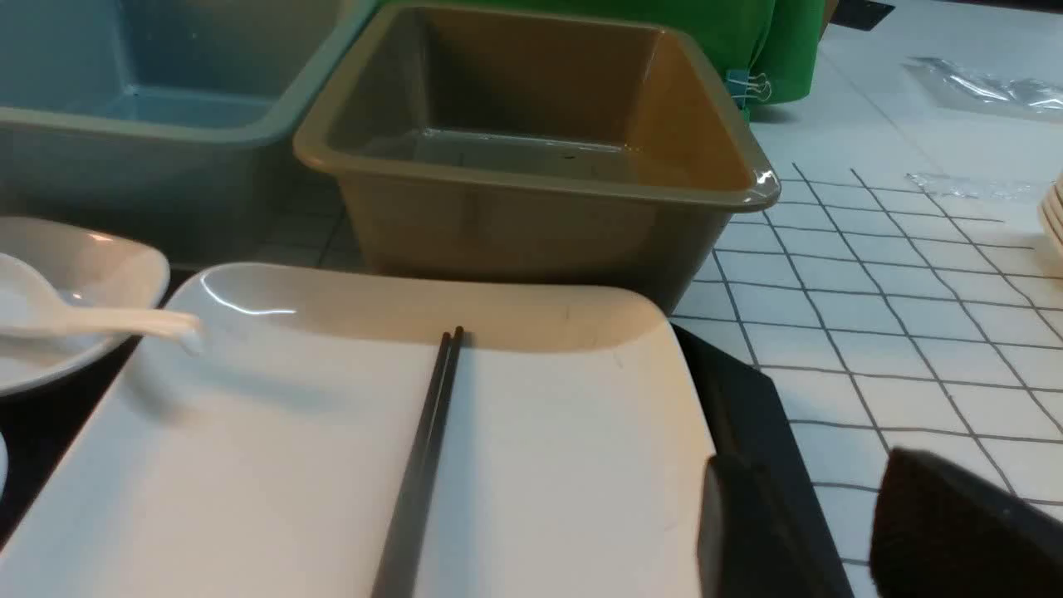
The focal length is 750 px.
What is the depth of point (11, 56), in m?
0.471
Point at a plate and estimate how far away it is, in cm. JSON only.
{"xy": [291, 466], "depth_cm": 29.7}
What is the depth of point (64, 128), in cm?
33.2
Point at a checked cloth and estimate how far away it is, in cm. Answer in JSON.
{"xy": [913, 333], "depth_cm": 43.1}
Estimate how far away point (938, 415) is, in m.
0.372
